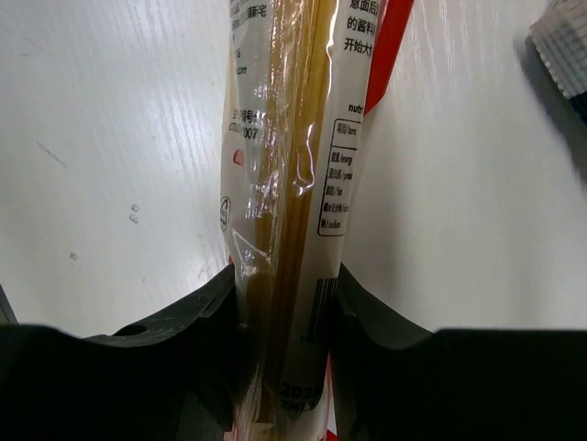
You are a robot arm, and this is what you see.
[request] How far is the surface at (267, 17) from me, looking through this camera?
1: 0.04 meters 2: 0.02 meters 3: 0.09 meters 4: 0.01 meters
[reply] 3
[request] Which is nearer in depth, the surface at (287, 280) or the surface at (38, 132)?
1: the surface at (287, 280) 2: the surface at (38, 132)
[reply] 1
[request] Which one is closer to the lens, the surface at (393, 42) or the surface at (301, 120), in this image?
1: the surface at (393, 42) 2: the surface at (301, 120)
[reply] 2
